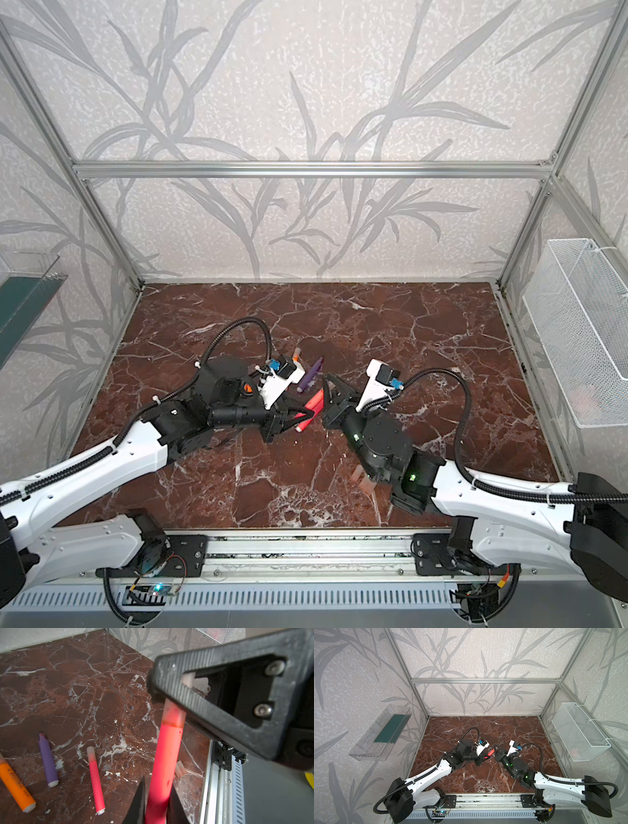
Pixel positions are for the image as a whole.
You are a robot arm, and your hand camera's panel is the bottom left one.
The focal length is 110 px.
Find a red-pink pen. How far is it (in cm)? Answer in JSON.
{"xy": [167, 750], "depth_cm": 6.5}
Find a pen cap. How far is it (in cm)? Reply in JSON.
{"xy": [173, 713], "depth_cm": 6.5}
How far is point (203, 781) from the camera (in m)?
0.32
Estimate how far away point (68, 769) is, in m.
0.24
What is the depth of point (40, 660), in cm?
36.1
